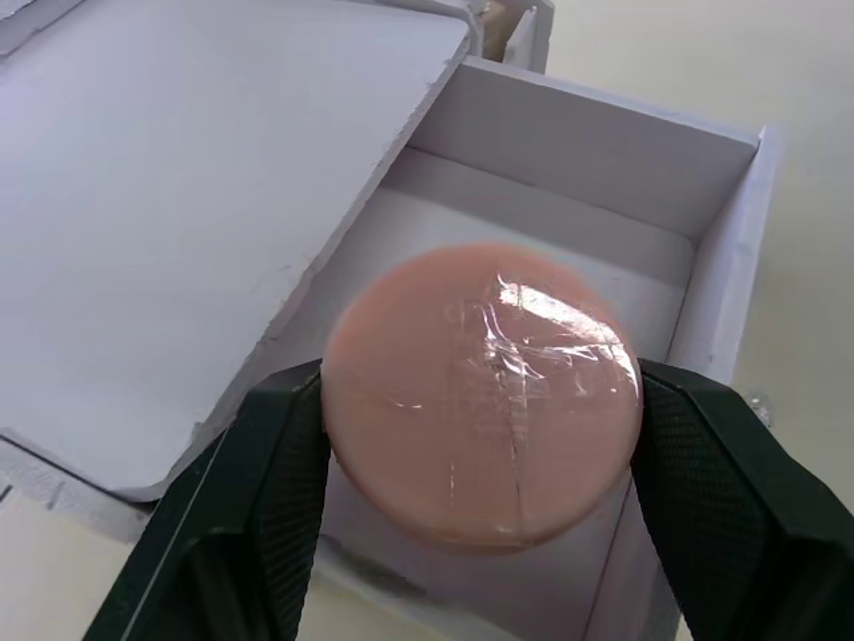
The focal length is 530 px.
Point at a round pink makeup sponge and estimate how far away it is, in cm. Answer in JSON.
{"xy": [482, 381], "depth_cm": 8.1}
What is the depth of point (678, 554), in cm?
7.3
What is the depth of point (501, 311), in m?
0.086
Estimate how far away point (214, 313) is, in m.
0.102
